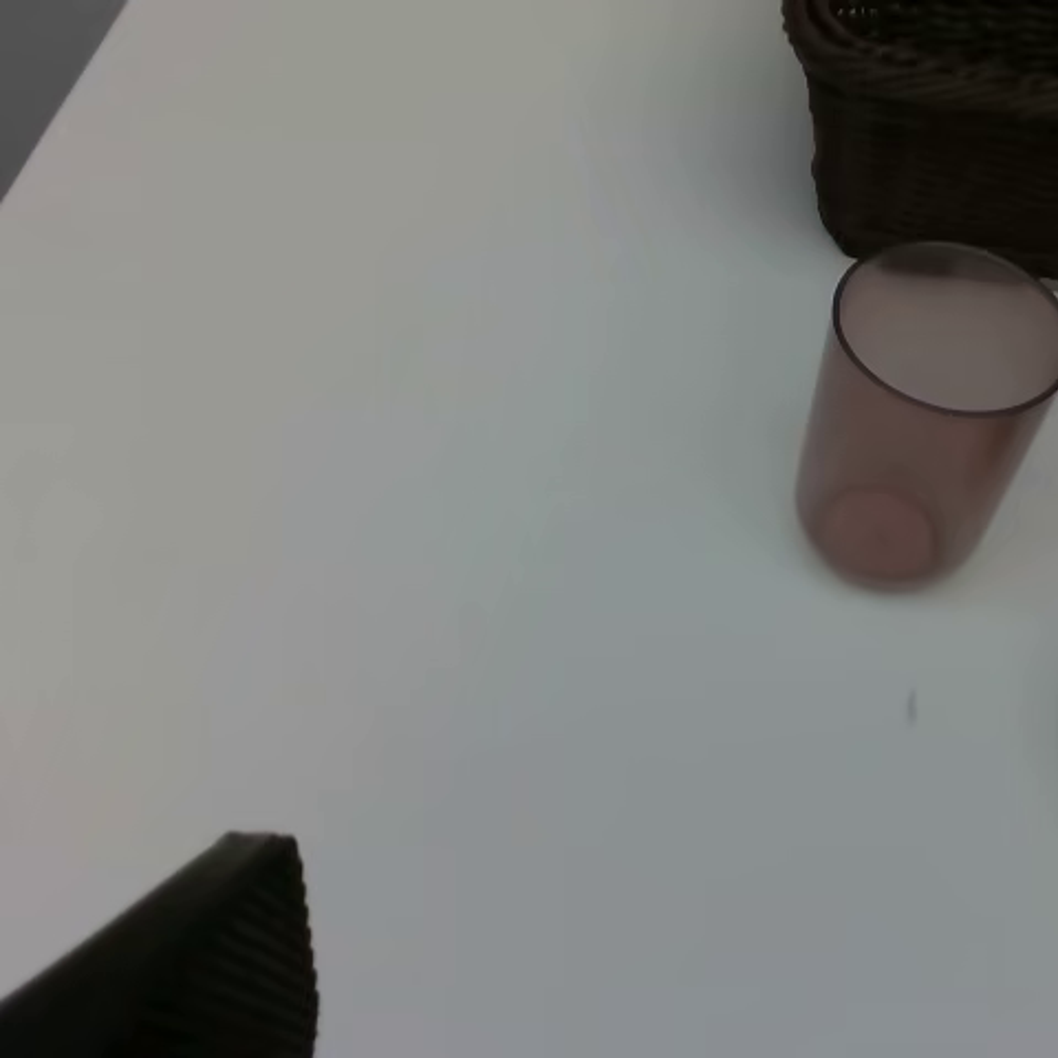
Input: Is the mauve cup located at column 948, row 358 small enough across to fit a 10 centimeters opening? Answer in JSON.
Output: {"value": true}
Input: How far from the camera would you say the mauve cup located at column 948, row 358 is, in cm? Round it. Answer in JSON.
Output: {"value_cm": 41}
